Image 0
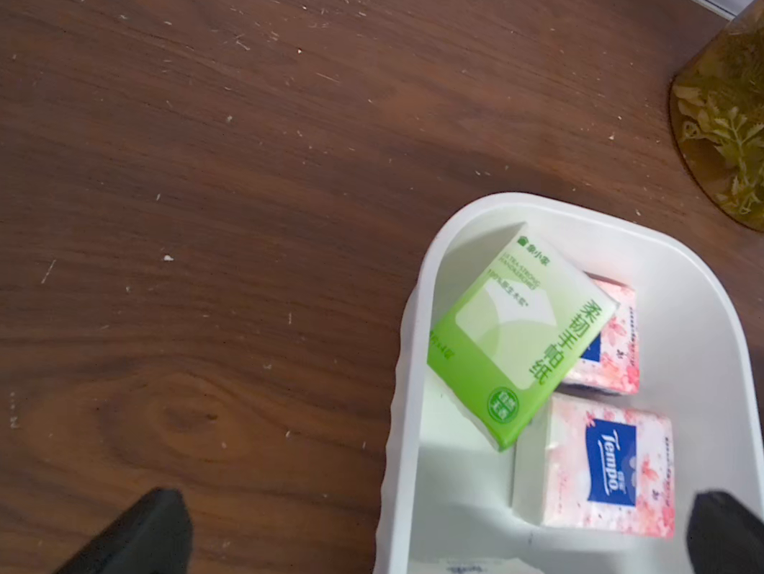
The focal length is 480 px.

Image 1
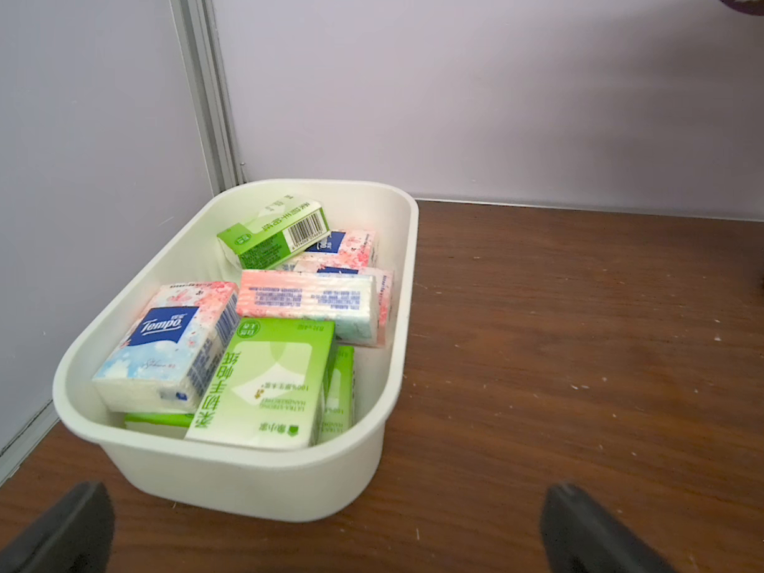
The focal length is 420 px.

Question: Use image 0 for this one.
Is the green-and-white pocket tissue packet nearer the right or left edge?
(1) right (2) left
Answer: 1

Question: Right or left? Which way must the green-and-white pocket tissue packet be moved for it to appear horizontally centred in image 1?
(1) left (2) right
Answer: 2

